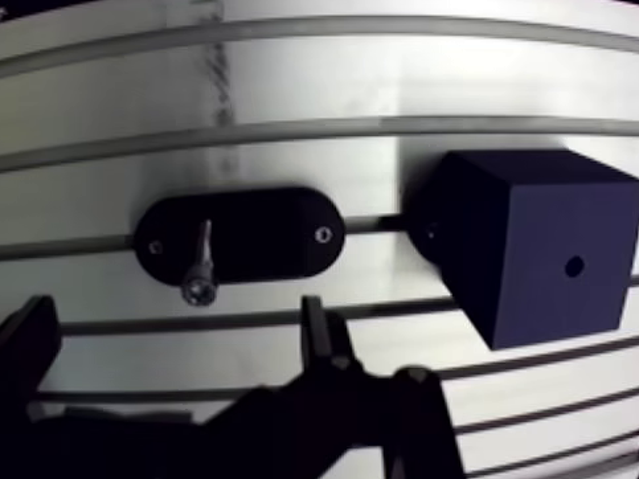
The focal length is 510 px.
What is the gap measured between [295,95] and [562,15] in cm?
15.3

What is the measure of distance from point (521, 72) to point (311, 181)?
12.6cm

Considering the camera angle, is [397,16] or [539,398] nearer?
[397,16]

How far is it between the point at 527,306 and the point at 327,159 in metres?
0.117

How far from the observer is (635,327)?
30.9 cm

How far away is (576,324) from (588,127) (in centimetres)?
11.9

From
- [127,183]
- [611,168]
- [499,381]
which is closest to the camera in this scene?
[611,168]

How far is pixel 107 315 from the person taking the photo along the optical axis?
10.28 inches

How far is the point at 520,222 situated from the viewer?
0.191 meters

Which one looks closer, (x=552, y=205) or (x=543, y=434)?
(x=552, y=205)

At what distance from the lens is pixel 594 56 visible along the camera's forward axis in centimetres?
24.0

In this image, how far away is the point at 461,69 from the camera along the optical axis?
0.777 feet

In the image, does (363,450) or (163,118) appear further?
(363,450)

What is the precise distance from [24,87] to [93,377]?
172 millimetres

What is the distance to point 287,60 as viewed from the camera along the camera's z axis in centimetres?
22.7

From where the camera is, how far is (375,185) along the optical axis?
25.4 cm

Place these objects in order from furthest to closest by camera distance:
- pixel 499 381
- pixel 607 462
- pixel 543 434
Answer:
pixel 607 462
pixel 543 434
pixel 499 381

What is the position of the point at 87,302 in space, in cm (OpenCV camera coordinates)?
(-12.7, 3.5, 25.7)

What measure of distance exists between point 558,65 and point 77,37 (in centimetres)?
24.6

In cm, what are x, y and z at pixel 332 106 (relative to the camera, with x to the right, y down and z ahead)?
(0.7, -6.3, 23.6)

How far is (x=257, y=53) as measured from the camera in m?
0.224

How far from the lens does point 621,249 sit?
0.202m

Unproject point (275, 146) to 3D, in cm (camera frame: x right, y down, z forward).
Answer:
(-2.1, -4.5, 24.1)
